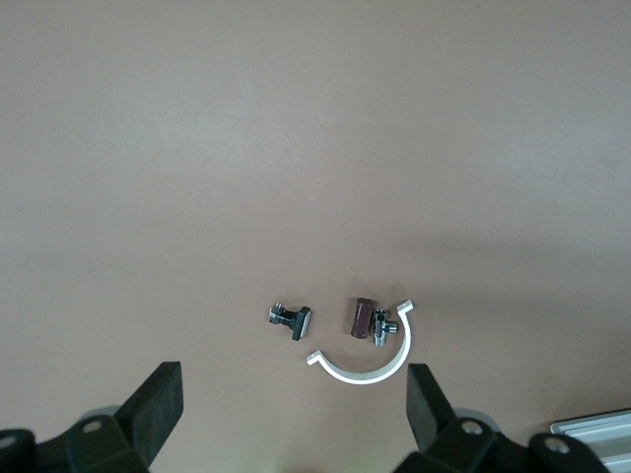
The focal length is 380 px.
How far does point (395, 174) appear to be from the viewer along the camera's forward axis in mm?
601

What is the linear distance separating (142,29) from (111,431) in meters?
0.655

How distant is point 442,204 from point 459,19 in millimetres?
274

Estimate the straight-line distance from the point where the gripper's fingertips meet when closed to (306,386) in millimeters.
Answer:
536

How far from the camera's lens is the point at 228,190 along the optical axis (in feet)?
2.034

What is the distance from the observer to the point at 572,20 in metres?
0.552

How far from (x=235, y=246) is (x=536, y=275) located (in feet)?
1.617

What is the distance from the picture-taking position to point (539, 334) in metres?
0.627

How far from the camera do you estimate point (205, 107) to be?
0.602m

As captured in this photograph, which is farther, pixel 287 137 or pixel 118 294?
pixel 118 294

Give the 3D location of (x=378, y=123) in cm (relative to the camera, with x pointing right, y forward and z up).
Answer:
(9.2, 59.0, 18.1)

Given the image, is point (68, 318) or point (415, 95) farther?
point (68, 318)

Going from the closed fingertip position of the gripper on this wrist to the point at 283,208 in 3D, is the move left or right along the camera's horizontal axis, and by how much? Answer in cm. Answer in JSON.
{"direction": "left", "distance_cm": 4.7}

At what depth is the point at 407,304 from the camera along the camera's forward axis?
619 millimetres

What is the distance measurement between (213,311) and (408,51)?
1.709 feet

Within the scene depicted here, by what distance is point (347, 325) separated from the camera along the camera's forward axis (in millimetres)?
643

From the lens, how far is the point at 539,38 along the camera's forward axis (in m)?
0.558

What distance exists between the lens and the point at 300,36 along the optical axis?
1.892ft

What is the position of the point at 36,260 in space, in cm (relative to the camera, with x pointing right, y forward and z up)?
(-48.9, 65.8, -3.5)

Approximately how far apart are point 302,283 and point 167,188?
271 millimetres

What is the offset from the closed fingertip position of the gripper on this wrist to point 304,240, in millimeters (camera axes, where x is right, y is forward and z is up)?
(-13, 461, 62)

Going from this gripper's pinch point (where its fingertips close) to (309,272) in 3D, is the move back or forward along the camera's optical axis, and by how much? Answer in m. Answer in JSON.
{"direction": "forward", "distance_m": 0.469}

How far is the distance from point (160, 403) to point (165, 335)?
0.588 metres

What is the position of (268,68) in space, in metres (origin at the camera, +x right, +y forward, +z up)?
(-0.077, 0.587, 0.266)

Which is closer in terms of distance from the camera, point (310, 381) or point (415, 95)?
point (415, 95)
